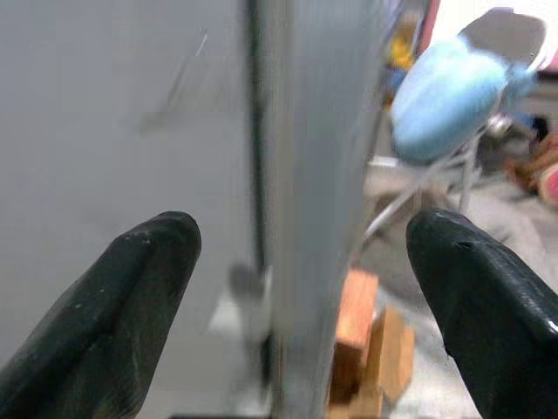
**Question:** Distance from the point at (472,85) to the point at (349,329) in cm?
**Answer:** 60.0

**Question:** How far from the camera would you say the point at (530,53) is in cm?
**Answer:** 78.4

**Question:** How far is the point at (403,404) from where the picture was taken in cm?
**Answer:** 82.2

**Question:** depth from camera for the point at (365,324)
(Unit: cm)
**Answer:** 76.6

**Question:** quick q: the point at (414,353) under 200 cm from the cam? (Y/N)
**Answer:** Y

